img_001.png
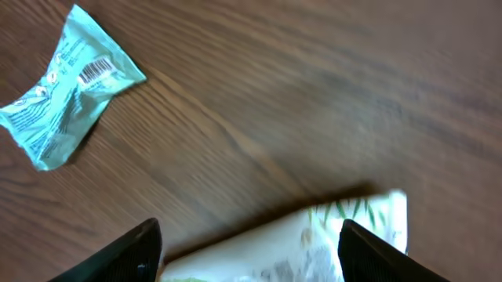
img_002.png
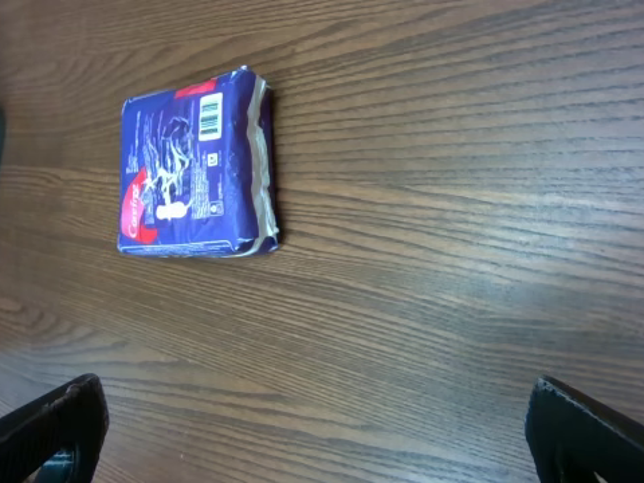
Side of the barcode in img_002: left.
